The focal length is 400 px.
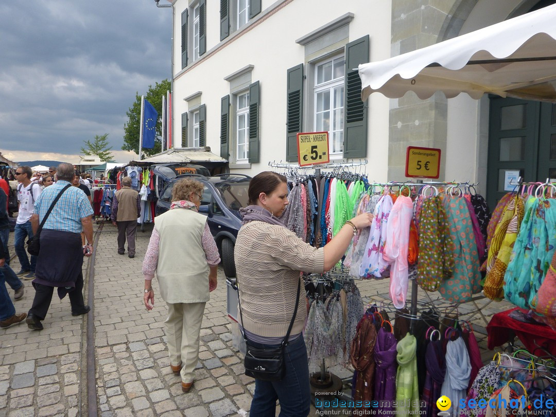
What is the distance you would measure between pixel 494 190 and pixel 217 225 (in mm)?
4610

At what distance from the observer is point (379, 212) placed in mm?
2756

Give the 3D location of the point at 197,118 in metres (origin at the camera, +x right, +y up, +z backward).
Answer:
(-3.25, 3.62, -16.00)

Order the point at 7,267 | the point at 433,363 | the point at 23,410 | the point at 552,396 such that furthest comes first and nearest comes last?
the point at 7,267 > the point at 23,410 > the point at 433,363 > the point at 552,396

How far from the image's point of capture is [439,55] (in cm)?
244

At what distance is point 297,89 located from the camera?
9.06 meters

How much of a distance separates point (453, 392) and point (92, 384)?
2933 millimetres

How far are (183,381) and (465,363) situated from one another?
2237mm

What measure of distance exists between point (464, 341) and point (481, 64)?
6.85 ft

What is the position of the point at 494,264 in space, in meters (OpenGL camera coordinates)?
(1.26, -0.33, -2.31)

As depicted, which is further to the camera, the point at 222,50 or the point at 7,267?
the point at 222,50

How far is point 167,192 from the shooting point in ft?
31.1

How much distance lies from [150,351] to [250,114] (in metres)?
8.01

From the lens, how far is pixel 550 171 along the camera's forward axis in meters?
5.35

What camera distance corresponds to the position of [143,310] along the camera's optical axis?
5430mm

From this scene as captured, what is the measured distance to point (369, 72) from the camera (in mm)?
2963

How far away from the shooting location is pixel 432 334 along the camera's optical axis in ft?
8.51

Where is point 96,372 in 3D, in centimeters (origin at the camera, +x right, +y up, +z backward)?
(-171, -154, -372)

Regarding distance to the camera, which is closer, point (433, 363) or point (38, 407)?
point (433, 363)

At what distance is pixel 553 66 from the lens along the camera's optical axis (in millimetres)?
3193

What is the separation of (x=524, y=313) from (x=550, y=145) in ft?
12.1

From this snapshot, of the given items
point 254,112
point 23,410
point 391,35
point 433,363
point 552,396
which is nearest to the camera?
point 552,396

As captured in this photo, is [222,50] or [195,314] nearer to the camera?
[195,314]
